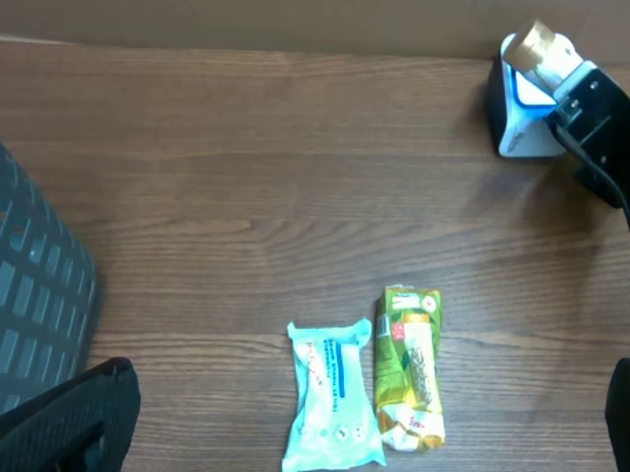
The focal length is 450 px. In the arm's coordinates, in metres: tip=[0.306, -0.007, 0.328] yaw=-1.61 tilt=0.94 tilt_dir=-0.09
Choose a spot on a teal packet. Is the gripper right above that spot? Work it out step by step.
Teal packet: pixel (333, 443)
Where the gripper would land: (333, 438)
Error right in the picture ≈ 0.000 m
Error up in the picture ≈ -0.004 m
Picture right, in the arm's axes = (cos(yaw), sin(yaw)) = (cos(-1.61), sin(-1.61)) = (-0.039, -0.999)
Picture up, in the arm's axes = (-sin(yaw), cos(yaw)) = (0.999, -0.039)
Move = error right × picture right + error up × picture up = 0.000 × (-0.039, -0.999) + (-0.004) × (0.999, -0.039) = (-0.004, 0.000) m
New position = tip + move = (0.306, -0.007) + (-0.004, 0.000) = (0.302, -0.007) m
Distance to move = √((-0.004)² + 0.000²) = 0.004 m
Lined up (within 0.02 m)? 0.004 < 0.02, so yes
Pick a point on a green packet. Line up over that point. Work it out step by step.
Green packet: pixel (410, 307)
Where the gripper would land: (333, 438)
Error right in the picture ≈ 0.063 m
Error up in the picture ≈ 0.107 m
Picture right, in the arm's axes = (cos(yaw), sin(yaw)) = (cos(-1.61), sin(-1.61)) = (-0.039, -0.999)
Picture up, in the arm's axes = (-sin(yaw), cos(yaw)) = (0.999, -0.039)
Move = error right × picture right + error up × picture up = 0.063 × (-0.039, -0.999) + 0.107 × (0.999, -0.039) = (0.104, -0.067) m
New position = tip + move = (0.306, -0.007) + (0.104, -0.067) = (0.410, -0.074) m
Distance to move = √(0.104² + (-0.067)²) = 0.124 m
Lined up already (within 0.02 m)? 0.124 ≥ 0.02, so no
